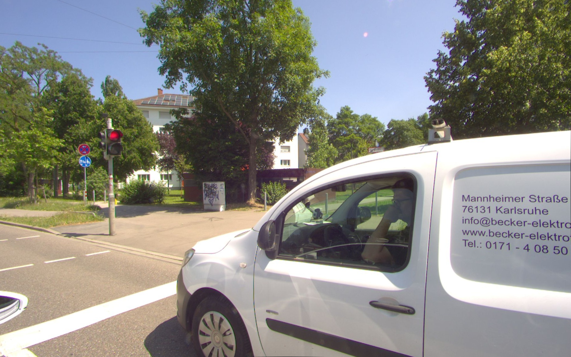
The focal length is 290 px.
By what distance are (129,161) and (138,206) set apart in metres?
13.5

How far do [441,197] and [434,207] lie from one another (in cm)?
8

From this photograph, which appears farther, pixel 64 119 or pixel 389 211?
pixel 64 119

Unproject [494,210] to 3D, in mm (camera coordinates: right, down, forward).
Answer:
(999, 124, 1401)

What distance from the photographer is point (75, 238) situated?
8.49 m

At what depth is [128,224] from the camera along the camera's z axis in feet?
34.2

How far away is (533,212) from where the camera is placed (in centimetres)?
135

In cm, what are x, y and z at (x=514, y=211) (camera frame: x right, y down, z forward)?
(108, 12, 138)

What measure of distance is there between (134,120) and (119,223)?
23.7 meters

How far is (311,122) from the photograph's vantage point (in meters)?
18.6

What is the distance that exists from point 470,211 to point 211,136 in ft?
50.6

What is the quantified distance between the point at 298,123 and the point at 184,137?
6434mm

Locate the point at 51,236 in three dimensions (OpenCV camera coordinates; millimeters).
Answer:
(-7040, 1502, 8750)

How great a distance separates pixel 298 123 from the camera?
16.2 metres

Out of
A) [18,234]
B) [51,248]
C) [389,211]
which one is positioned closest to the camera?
[389,211]

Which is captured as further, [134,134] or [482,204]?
[134,134]

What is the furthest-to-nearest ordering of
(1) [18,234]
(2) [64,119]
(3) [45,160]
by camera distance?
(2) [64,119] → (3) [45,160] → (1) [18,234]

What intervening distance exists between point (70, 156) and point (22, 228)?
23.8 m

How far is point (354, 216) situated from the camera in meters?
3.34

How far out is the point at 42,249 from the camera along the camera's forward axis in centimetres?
692

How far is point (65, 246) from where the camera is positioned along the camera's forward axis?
7.34 meters

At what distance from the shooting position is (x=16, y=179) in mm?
32974
